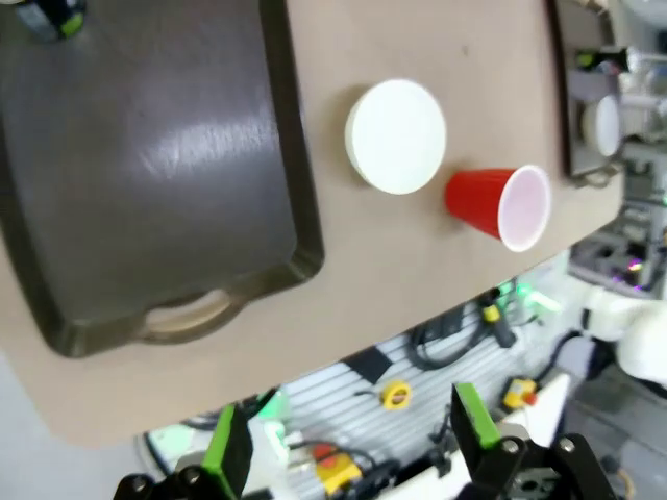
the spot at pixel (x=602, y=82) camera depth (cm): 51.9
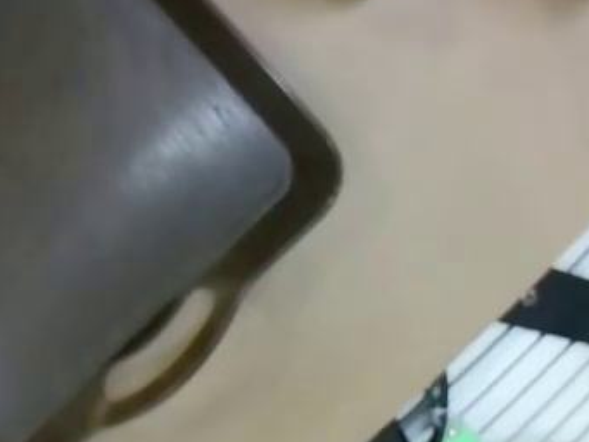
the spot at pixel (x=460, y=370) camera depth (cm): 53.0
